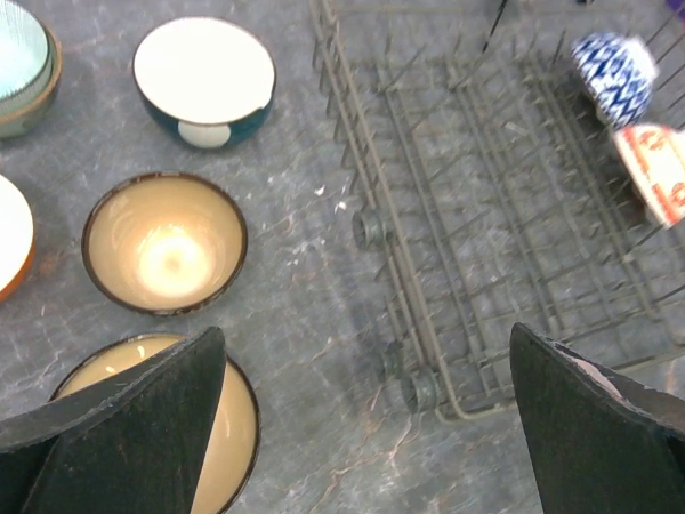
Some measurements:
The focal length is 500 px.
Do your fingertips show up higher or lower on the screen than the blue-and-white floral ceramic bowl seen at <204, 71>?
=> lower
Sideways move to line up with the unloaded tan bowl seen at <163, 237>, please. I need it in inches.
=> left: 6.5
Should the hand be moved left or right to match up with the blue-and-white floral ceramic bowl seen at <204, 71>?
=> left
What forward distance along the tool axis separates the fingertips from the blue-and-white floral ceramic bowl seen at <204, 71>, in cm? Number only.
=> 31.2
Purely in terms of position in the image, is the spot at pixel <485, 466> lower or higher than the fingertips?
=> lower
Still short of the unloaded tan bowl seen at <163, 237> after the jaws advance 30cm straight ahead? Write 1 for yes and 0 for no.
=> 0
